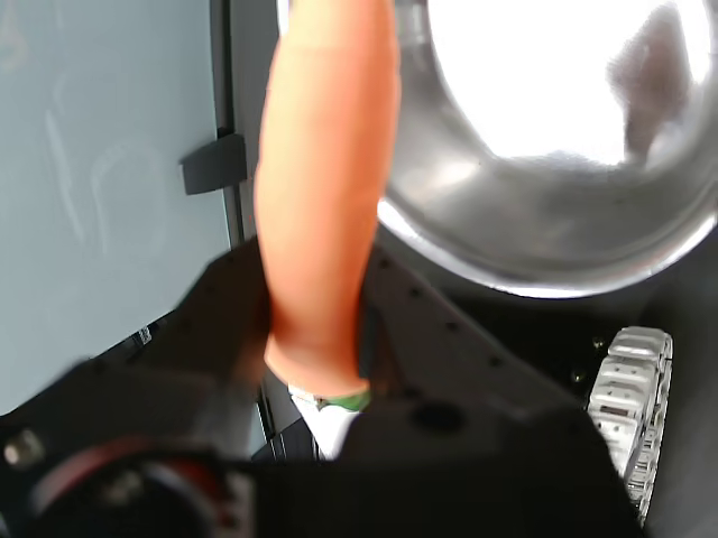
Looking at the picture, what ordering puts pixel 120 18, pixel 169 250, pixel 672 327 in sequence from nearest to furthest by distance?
pixel 672 327
pixel 120 18
pixel 169 250

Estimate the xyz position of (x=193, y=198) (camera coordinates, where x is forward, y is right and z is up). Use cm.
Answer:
(47.5, -15.8, 7.5)

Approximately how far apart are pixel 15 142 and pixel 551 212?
399 millimetres

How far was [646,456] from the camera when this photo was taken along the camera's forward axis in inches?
10.96

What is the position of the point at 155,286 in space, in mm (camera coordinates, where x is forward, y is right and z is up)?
(485, -204, -15)

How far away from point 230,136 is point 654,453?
0.47 m

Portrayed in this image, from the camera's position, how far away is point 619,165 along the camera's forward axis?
0.706 feet

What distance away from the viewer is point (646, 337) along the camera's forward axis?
209 millimetres

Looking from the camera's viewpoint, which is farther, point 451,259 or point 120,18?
point 120,18

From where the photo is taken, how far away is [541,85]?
228 mm

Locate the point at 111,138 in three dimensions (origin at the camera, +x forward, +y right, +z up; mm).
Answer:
(379, -212, 121)

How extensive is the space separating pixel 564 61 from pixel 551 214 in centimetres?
8.4

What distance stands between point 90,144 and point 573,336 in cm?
41.6

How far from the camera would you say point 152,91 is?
388 millimetres

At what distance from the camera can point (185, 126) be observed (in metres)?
0.43

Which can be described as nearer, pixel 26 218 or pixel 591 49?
pixel 591 49

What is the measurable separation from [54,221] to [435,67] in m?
0.34

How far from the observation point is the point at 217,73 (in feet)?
1.40

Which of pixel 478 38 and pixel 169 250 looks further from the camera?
pixel 169 250

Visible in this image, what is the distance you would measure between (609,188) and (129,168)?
0.39 meters

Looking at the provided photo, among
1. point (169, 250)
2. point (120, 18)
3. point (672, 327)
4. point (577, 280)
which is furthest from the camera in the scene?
point (169, 250)

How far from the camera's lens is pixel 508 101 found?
0.806 ft

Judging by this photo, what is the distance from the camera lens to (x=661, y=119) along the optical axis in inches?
7.38
